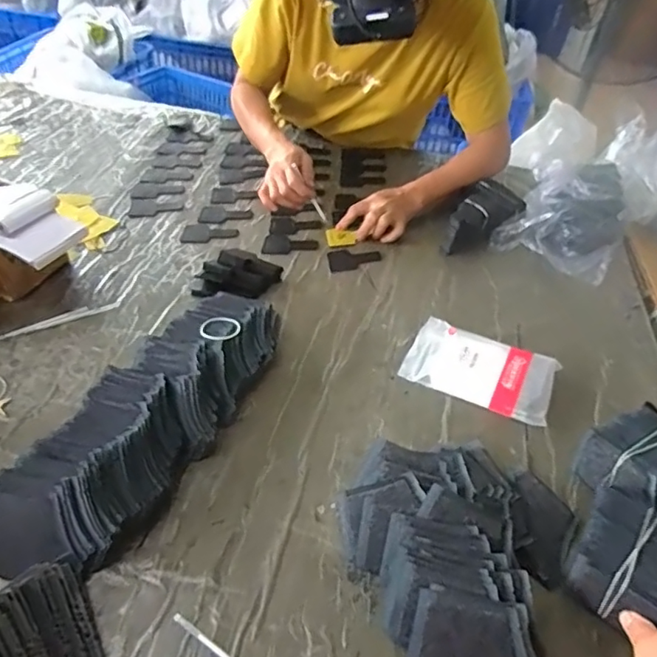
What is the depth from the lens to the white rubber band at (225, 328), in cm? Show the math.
Edges: (199, 328), (241, 328)
Actual size across the line of sight ≈ 5.0 cm
Size in pixels = 241 - 199 = 42 px
Focal length ≈ 540 px
Depth = focal length · actual size / size in pixels = 540 · 5.0 / 42 = 64.3 cm
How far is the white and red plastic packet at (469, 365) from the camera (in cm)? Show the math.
Edges: (410, 347), (551, 396)
Actual size across the line of sight ≈ 18.4 cm
Size in pixels = √((551 - 410)² + (396 - 347)²) = 149 px
Depth = focal length · actual size / size in pixels = 540 · 18.4 / 149 = 66.7 cm
